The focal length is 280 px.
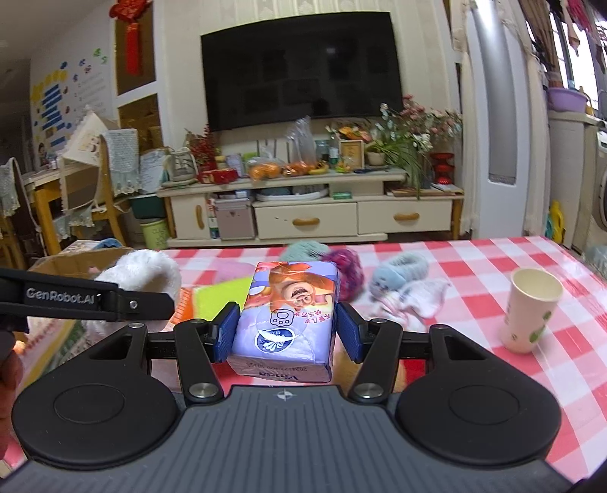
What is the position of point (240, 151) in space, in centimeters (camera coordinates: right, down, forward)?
(-30.7, -55.3, 167.3)

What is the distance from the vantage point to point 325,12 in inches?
50.33

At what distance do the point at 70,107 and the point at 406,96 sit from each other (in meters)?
2.70

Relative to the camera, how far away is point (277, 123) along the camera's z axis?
1.55 metres

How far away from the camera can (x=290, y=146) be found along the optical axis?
1.54 metres

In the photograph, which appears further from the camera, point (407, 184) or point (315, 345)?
point (407, 184)

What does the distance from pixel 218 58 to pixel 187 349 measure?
1814 mm

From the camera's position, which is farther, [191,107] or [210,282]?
[191,107]

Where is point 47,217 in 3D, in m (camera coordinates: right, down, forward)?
(-1.493, -0.145, 1.256)

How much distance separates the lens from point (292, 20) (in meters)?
1.28

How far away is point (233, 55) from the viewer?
1.41m

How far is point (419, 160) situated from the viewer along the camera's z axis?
1.36 meters

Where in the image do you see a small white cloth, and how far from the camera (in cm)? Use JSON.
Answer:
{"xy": [421, 296], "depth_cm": 26.7}

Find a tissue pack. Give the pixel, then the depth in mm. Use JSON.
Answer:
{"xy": [288, 315], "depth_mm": 125}

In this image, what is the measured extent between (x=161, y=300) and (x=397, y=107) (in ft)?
5.34

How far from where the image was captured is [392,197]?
136.2 cm

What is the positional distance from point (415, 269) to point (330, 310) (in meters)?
0.27

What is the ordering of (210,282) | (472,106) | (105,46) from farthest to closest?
(105,46) > (472,106) > (210,282)

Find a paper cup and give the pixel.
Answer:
[531, 303]

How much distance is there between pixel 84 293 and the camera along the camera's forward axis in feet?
0.32
